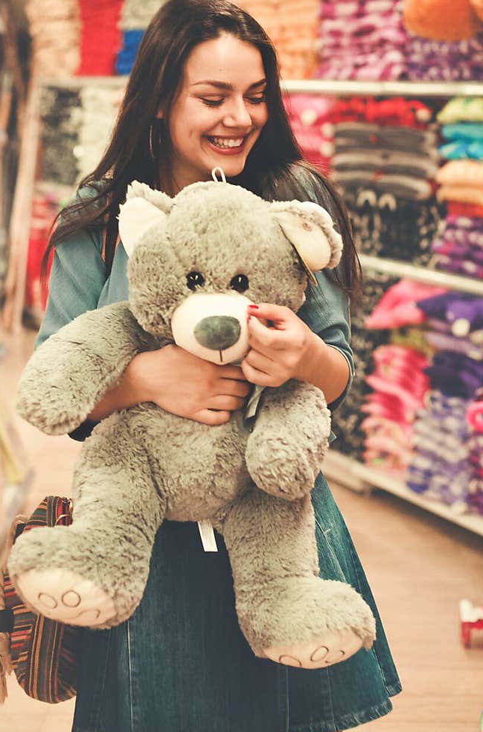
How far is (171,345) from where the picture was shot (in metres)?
1.17

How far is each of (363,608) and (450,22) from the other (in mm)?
2251

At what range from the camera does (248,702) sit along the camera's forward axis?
126 cm

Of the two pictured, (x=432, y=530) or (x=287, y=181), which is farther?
(x=432, y=530)

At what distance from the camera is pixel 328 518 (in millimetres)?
1353

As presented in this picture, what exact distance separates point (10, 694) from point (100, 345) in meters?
1.65

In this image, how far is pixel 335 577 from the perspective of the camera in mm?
1297

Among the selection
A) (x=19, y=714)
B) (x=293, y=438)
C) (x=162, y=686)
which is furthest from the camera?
(x=19, y=714)

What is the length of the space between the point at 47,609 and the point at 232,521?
24 centimetres

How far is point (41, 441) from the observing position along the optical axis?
4398 mm

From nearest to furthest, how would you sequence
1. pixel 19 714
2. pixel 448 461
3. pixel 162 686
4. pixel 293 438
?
pixel 293 438, pixel 162 686, pixel 19 714, pixel 448 461

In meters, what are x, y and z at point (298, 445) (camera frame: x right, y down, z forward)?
(0.06, 0.08, 1.07)

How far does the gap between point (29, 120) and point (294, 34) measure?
2944 mm

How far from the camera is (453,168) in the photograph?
10.7ft

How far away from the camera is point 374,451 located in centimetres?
384

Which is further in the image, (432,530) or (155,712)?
(432,530)

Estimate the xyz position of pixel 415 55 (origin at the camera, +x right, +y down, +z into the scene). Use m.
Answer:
(0.57, -1.02, 3.42)

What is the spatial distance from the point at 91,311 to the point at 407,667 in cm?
180

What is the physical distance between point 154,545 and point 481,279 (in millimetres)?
2256

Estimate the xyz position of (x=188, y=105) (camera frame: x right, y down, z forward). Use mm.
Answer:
(-68, -330, 1309)

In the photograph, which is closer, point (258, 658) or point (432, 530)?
point (258, 658)

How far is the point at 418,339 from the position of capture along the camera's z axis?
11.8ft

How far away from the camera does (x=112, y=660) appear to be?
1302 millimetres
